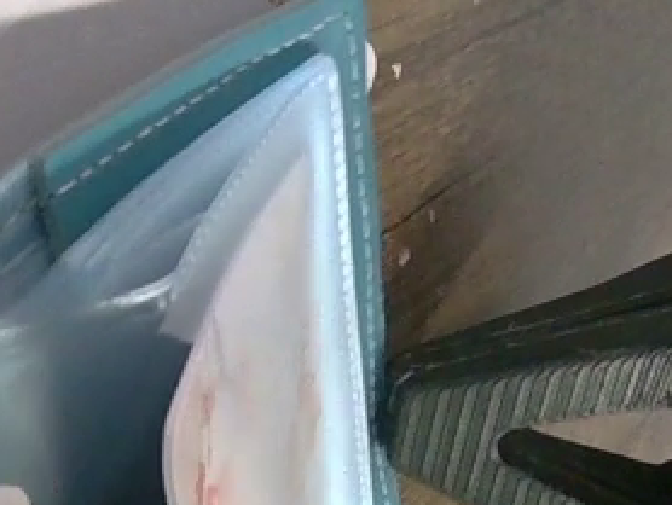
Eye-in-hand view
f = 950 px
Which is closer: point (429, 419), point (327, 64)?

point (327, 64)

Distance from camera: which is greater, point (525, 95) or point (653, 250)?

point (653, 250)

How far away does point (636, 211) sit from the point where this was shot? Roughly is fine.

approx. 0.23 m

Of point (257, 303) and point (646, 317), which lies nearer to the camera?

point (257, 303)

